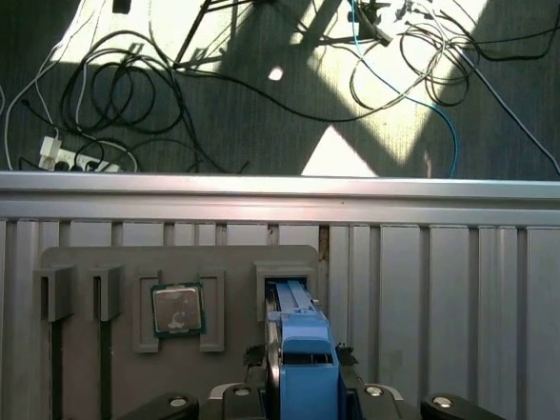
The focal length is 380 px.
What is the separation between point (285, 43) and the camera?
1.142 meters

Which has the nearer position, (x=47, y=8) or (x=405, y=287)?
(x=405, y=287)

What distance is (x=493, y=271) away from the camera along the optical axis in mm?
299

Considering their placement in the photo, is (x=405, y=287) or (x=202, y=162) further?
(x=202, y=162)

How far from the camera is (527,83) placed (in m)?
1.173

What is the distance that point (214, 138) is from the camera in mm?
1125

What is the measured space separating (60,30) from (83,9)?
96mm

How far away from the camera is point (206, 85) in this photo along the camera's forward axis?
3.708ft

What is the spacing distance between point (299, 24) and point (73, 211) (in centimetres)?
105.1

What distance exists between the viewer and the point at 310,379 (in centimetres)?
12.9

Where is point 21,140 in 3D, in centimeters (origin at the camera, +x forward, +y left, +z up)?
(110.6, 77.5, 20.8)

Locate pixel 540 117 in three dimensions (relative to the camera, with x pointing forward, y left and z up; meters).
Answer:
(1.173, -0.804, 0.285)

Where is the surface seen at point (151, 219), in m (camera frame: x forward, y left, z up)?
(0.288, 0.099, -0.007)

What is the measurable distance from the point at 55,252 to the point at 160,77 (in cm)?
97.5

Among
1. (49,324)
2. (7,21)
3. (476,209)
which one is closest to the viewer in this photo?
(49,324)

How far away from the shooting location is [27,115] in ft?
3.641

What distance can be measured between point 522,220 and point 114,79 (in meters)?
1.147

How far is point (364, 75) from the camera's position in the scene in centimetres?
115.1

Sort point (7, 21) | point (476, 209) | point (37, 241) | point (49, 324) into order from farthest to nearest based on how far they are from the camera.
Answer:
point (7, 21), point (476, 209), point (37, 241), point (49, 324)

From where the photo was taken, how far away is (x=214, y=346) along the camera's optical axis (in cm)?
26.7

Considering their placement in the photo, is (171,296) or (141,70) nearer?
(171,296)

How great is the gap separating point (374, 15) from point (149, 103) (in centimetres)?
72.4

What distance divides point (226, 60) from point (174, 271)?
0.996 metres
